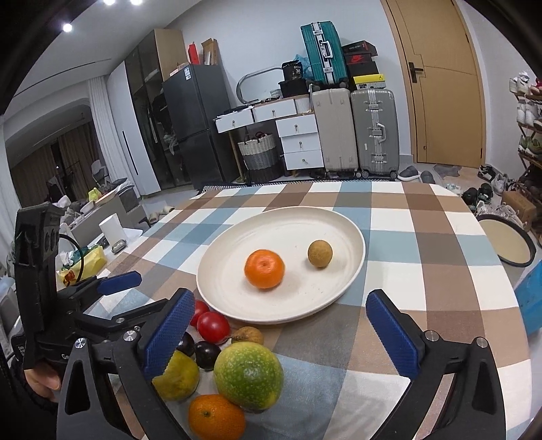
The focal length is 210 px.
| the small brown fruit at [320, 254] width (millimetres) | 27 |
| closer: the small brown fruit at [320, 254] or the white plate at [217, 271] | small brown fruit |
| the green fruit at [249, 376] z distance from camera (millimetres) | 102 |
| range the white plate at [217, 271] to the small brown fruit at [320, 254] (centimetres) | 13.1 |
